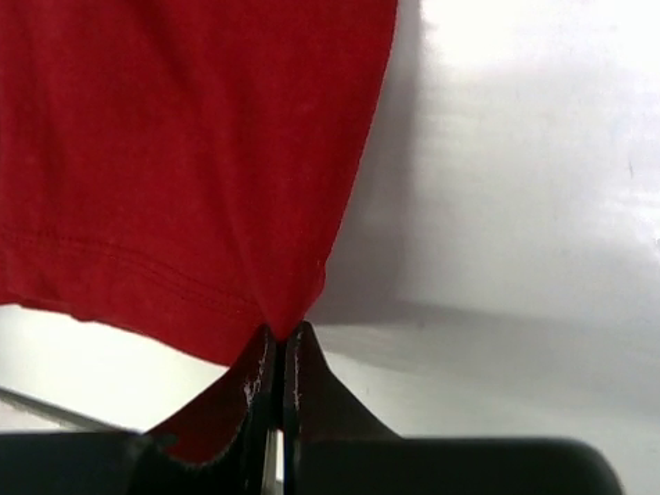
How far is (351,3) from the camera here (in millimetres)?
144

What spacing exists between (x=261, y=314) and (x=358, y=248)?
37mm

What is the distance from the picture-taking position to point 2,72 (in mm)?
197

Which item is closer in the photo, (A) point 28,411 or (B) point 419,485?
(B) point 419,485

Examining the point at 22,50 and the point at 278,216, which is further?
the point at 22,50

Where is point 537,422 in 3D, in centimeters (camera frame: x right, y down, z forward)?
(6.3, 5.3, 16.7)

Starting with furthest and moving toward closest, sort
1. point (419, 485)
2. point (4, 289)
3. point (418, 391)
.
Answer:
1. point (4, 289)
2. point (418, 391)
3. point (419, 485)

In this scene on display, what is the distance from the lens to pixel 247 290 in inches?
6.94

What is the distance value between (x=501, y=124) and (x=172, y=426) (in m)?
0.112

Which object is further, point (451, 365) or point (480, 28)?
point (451, 365)

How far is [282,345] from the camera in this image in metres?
0.123

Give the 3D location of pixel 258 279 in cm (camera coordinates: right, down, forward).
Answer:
(-2.2, 1.0, 16.5)

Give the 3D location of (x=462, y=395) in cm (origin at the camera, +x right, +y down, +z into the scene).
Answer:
(4.2, 4.7, 17.4)

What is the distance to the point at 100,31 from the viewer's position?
0.574 feet

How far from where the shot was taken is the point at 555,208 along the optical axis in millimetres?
147

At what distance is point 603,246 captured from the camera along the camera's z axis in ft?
0.477

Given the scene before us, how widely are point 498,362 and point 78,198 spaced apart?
0.515 feet

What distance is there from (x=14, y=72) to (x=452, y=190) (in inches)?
6.34

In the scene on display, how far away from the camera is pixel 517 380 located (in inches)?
6.51

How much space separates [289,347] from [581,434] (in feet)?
0.325

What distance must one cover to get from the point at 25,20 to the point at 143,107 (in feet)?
0.188

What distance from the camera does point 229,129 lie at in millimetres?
163

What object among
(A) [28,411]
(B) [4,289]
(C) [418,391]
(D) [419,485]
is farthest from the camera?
(A) [28,411]
